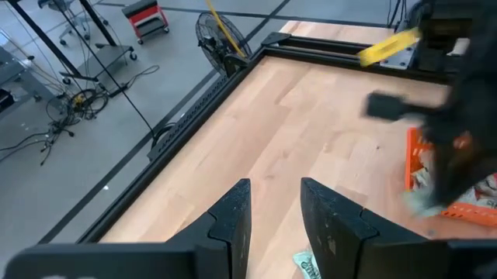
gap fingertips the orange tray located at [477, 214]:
0.317 m
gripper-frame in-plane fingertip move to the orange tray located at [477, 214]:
right by 0.253 m / down by 0.122 m
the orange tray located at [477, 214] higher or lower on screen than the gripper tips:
lower
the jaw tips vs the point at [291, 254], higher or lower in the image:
higher
